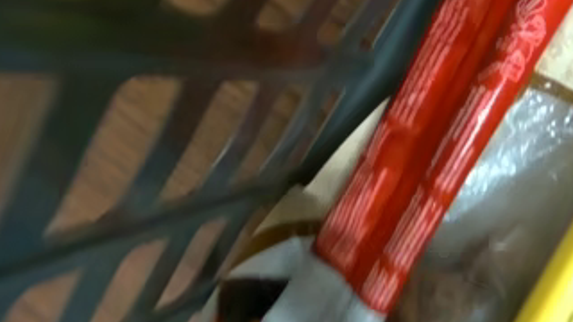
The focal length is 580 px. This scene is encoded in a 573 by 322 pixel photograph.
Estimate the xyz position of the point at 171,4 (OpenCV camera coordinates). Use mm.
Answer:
(-14, -19, 74)

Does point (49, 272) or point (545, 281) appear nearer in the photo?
point (49, 272)

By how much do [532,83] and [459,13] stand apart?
0.023 meters

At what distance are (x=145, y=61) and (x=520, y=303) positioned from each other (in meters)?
0.097

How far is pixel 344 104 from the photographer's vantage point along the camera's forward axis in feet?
0.486

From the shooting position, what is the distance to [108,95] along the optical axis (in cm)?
7.6

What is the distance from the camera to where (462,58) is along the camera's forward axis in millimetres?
127

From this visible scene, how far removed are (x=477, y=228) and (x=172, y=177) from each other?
0.242 ft

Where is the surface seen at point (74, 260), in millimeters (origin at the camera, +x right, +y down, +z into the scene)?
(-32, 15, 95)

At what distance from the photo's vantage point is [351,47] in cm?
12.9

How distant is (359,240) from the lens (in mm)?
140

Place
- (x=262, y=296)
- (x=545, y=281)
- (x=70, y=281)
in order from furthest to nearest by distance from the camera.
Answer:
(x=262, y=296), (x=545, y=281), (x=70, y=281)

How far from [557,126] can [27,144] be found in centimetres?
10.6

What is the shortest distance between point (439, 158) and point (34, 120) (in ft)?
0.279

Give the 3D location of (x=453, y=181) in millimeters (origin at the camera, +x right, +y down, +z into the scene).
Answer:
(37, 5, 126)

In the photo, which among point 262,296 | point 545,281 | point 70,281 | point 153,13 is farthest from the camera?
point 262,296

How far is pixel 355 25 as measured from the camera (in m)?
0.123

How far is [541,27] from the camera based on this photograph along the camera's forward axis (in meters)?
0.116

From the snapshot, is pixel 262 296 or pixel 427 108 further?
pixel 262 296

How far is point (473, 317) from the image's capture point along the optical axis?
0.132 metres

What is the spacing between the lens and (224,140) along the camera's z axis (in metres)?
0.109

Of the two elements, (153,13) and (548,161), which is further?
(548,161)

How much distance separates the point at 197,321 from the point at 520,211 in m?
0.088
